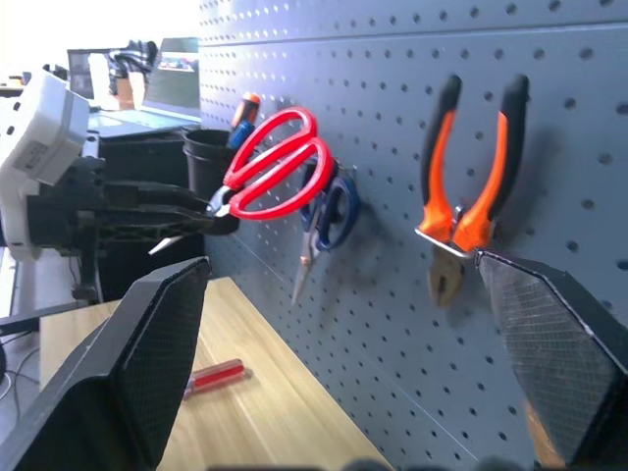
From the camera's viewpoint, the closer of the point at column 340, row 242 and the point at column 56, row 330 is the point at column 340, row 242.
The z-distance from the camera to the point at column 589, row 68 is 191 mm.
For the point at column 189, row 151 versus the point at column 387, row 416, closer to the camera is the point at column 387, row 416.
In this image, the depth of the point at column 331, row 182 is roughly 351 mm.
